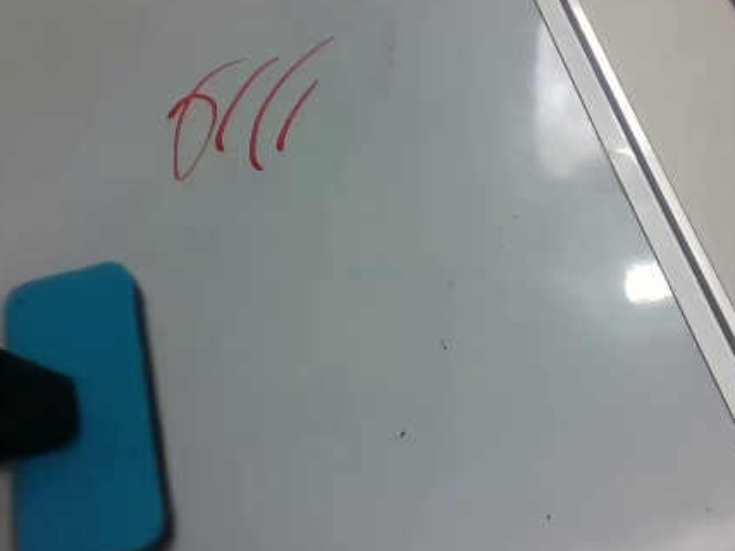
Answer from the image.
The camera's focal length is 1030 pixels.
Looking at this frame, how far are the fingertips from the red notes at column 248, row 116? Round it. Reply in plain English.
The Euclidean distance from the gripper fingertips to the red notes at column 248, row 116 is 37 centimeters.
